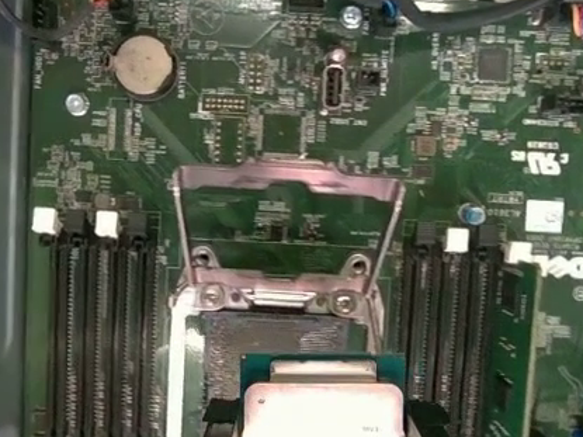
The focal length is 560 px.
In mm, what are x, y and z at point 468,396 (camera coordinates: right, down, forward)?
(65, 65, 204)

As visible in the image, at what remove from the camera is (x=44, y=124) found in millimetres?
197

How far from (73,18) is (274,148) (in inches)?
3.10

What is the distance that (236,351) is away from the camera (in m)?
0.198

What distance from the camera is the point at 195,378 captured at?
0.662ft

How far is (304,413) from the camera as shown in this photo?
14.0cm

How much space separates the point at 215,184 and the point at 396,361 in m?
0.088

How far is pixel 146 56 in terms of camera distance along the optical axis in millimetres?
190

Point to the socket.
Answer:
[263, 350]

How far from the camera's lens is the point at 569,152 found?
201mm

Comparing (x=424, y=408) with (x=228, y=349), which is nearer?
(x=424, y=408)

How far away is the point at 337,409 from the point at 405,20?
0.134 meters

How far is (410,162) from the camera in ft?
0.658

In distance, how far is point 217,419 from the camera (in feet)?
0.431

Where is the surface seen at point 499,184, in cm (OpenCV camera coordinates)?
(7.6, -1.2, 20.2)

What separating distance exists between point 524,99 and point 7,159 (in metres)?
0.183
